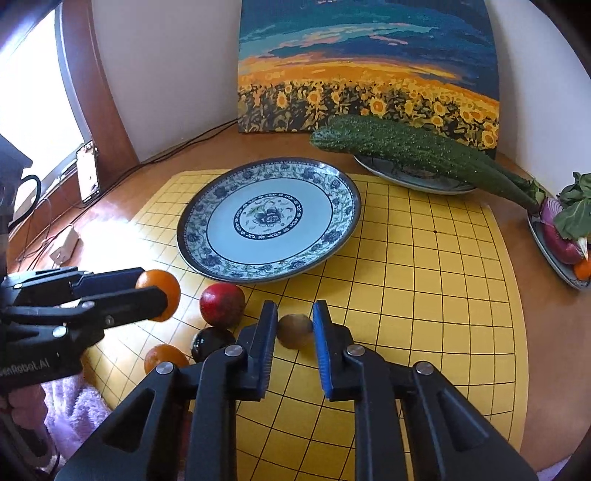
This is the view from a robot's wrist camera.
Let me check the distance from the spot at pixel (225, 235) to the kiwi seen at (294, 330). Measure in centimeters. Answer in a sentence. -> Measured in 3D, the distance from the spot at pixel (225, 235) to the kiwi seen at (294, 330) is 12.0 cm.
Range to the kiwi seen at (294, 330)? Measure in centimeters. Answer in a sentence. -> From the viewpoint of this photo, the kiwi seen at (294, 330) is 12.1 cm away.
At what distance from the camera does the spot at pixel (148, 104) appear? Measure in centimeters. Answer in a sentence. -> From where the picture was taken, the spot at pixel (148, 104) is about 36.8 cm away.
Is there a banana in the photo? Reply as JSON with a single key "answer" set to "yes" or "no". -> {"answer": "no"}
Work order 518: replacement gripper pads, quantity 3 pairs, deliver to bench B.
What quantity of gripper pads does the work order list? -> 3 pairs
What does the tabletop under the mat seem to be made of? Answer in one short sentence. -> It seems to be made of wood.
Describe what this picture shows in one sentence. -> Black gripper jaws reach around a small round brown item on a yellow gridded mat, with a patterned plate, fruit, vegetables and a sunflower painting nearby.
